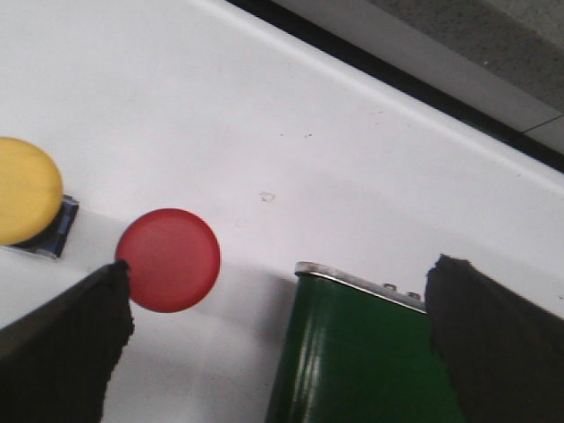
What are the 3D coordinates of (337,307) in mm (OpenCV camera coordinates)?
(23, 40, 188)

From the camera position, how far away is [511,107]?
31.4cm

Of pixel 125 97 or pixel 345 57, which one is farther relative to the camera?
pixel 345 57

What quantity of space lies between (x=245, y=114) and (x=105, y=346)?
0.199 metres

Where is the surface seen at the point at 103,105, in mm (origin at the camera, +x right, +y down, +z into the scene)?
(-99, -58, 241)

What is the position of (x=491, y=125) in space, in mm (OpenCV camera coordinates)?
(164, -67, 343)

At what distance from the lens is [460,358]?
94 mm

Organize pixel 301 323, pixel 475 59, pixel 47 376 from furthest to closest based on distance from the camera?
1. pixel 475 59
2. pixel 301 323
3. pixel 47 376

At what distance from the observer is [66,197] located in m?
0.207

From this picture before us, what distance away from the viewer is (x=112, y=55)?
0.815ft

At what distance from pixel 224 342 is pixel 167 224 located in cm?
9.7

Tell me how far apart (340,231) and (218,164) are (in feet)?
0.285

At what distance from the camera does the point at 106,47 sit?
24.8 cm

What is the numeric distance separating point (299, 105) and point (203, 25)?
79 millimetres

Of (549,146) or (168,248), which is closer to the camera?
(168,248)

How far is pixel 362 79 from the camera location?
1.017ft

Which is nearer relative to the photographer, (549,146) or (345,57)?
(345,57)

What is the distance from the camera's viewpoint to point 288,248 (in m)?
0.262

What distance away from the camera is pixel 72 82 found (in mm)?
237

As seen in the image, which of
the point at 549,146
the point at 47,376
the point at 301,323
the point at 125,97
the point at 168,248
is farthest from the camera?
the point at 549,146

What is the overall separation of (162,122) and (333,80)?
12.3cm

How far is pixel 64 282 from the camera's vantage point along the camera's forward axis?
217 mm
